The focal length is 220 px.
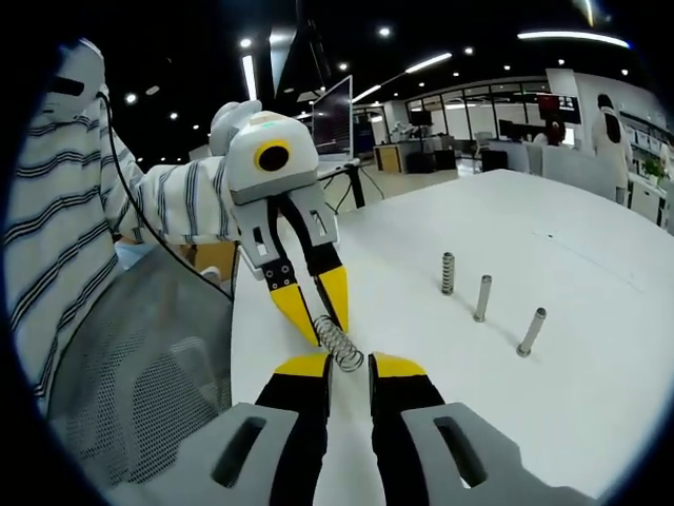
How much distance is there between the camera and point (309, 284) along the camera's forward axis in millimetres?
369

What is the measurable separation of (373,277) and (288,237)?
0.325 metres

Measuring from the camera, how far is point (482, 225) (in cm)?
41.1

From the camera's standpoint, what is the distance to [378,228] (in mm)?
506

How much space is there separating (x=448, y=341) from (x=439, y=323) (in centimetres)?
2.8

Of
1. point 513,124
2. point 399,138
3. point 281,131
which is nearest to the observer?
point 281,131

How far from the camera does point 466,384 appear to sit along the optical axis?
0.523 feet

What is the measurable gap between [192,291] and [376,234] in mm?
383

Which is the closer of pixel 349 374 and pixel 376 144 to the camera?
pixel 349 374

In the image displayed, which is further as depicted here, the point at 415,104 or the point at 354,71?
the point at 415,104

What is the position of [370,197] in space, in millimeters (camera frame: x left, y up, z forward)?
(-402, 998, 3584)

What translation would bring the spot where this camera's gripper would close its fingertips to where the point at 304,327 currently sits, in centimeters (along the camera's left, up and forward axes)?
(3.2, 1.5, 1.9)

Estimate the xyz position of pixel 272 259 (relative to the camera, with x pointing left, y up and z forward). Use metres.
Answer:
(0.054, -0.001, 0.158)

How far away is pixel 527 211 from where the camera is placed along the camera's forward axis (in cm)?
42.0

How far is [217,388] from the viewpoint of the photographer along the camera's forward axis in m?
0.223

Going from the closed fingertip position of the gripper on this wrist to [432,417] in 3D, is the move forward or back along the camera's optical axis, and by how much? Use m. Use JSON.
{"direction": "back", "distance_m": 0.074}

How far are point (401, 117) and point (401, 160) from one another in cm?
188.0

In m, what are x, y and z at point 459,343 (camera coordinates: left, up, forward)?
(-0.120, -0.090, 0.202)

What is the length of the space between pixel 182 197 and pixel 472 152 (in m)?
5.567

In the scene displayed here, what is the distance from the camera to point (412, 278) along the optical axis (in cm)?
31.8

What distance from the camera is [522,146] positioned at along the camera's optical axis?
2.830 meters

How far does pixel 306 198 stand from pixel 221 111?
0.358ft

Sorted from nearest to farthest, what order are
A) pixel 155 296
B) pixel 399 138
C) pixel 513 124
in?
1. pixel 155 296
2. pixel 513 124
3. pixel 399 138

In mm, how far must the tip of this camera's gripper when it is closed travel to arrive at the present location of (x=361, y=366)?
98

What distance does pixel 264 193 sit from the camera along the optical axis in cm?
17.0

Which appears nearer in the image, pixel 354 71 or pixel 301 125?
pixel 301 125

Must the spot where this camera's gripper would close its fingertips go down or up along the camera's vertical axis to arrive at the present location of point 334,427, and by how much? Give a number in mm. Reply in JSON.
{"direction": "down", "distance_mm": 87}
